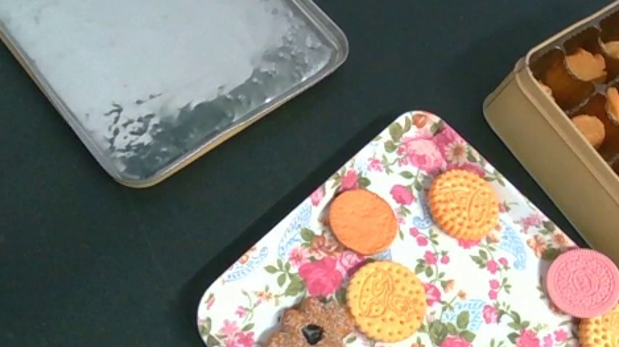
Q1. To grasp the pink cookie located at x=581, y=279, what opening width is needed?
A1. around 45 millimeters

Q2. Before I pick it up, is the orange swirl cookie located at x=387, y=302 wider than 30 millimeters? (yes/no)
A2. yes

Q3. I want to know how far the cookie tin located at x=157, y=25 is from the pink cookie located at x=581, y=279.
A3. around 320 millimeters

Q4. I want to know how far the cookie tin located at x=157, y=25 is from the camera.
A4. around 374 millimeters

